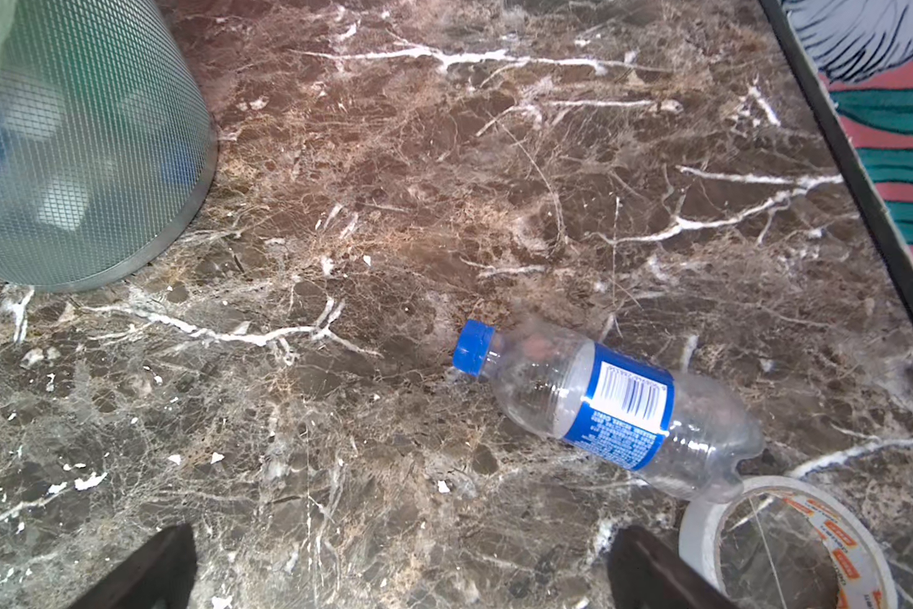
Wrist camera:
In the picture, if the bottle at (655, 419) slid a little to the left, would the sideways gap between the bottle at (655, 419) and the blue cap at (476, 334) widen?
no
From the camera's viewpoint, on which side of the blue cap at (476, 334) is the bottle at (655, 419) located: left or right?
right
